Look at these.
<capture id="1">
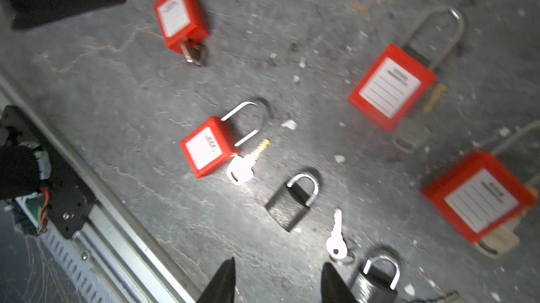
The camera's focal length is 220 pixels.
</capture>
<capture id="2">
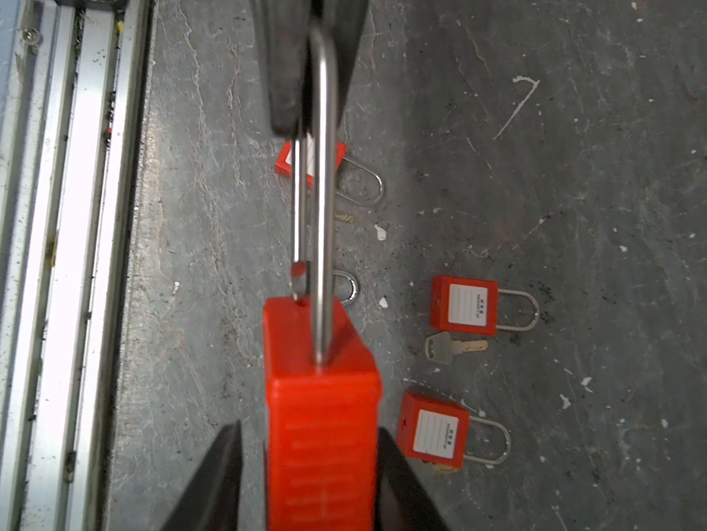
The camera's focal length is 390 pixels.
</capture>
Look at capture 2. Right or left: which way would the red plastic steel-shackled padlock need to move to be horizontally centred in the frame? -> left
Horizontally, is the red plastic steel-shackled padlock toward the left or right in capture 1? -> right
